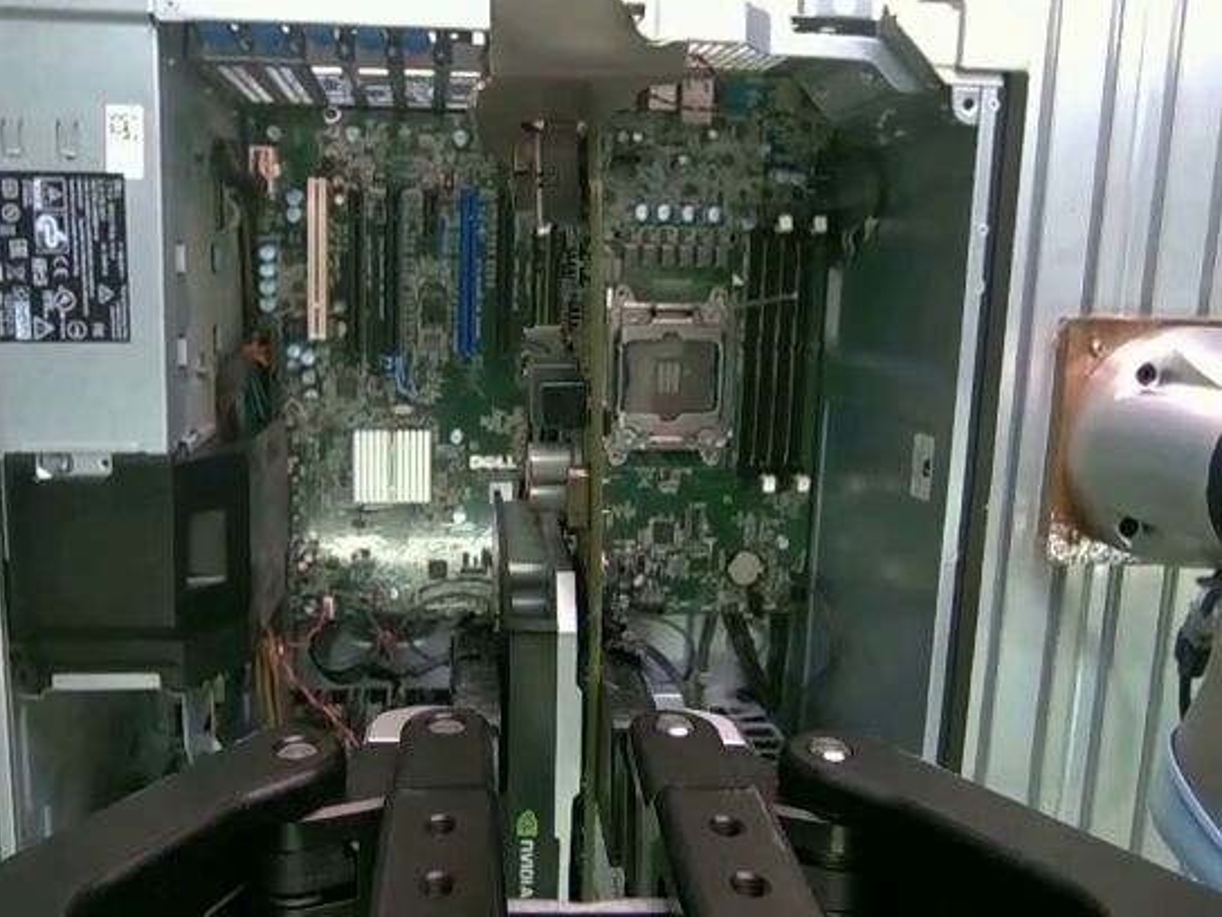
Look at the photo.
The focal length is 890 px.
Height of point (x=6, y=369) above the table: 166 millimeters
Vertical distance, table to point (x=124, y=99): 164 millimeters
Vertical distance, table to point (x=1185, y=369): 36 millimeters
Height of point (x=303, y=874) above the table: 429 millimeters
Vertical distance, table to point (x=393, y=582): 21 millimeters
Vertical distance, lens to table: 515 millimeters
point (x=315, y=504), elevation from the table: 21 millimeters
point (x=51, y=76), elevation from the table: 166 millimeters
